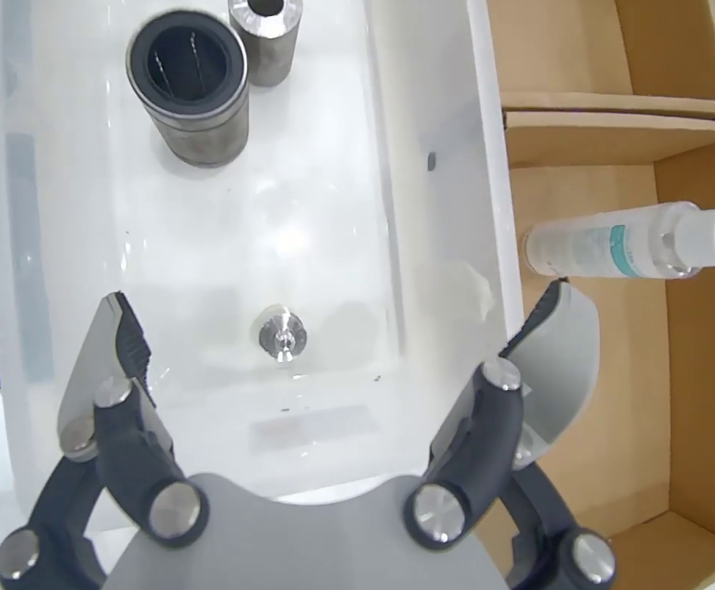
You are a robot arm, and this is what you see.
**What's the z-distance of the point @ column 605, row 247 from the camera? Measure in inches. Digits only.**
8

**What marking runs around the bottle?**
It has a teal band around it.

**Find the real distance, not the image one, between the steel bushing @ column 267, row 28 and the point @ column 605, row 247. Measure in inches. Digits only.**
9

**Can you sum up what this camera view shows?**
An open two-jaw gripper is over a white plastic bin holding a few metal cylindrical parts, with a bottle lying in a cardboard compartment to the right.

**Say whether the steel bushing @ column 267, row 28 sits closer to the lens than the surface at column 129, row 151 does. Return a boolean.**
true

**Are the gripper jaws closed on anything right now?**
No, they're open and empty.

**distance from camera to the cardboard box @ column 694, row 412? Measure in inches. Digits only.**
12

